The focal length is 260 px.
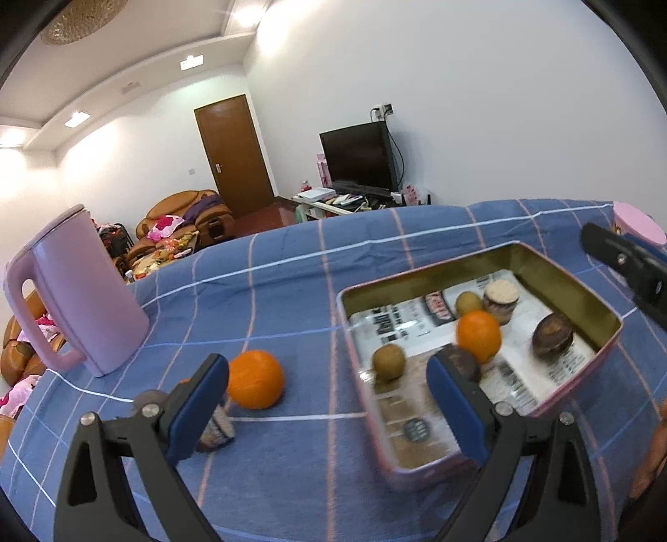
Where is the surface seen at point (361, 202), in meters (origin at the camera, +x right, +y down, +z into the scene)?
(0.233, -0.548, 1.620)

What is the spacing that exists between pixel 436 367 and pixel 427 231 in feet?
0.657

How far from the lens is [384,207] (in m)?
1.405

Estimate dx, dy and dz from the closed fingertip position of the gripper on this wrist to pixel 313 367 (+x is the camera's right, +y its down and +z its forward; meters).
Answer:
(-0.010, 0.034, 0.076)

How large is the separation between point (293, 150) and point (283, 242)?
3055 mm

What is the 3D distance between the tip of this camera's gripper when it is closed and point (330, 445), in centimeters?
7.2

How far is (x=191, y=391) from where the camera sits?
76mm

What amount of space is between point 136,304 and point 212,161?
4102 millimetres

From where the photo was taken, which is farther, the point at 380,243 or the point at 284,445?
the point at 380,243

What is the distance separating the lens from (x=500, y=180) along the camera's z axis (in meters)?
0.905

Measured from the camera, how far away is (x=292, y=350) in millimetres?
228

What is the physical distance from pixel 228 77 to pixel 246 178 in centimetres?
193.2

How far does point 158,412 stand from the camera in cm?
6.2

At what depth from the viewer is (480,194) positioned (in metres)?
1.051

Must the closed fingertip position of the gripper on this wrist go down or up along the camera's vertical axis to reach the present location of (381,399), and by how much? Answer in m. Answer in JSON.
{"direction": "down", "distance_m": 0.046}

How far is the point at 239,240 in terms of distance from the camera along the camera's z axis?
1.087ft

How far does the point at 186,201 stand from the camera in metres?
3.186

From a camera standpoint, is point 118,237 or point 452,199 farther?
point 118,237

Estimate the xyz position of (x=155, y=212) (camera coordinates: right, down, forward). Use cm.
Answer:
(-250.3, -106.1, 303.4)

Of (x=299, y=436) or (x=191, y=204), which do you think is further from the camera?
(x=191, y=204)

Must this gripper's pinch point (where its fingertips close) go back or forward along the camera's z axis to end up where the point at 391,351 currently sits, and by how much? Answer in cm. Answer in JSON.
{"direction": "forward", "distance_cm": 4.3}

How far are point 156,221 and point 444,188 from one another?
3.595 m

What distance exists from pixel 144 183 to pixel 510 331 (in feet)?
14.749

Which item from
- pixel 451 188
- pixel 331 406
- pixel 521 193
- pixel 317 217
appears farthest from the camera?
pixel 317 217

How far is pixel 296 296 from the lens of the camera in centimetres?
27.7

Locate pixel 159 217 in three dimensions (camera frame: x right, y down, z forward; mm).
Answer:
(-2406, -970, 3024)

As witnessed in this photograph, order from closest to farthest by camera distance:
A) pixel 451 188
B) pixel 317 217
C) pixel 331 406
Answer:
pixel 331 406
pixel 451 188
pixel 317 217
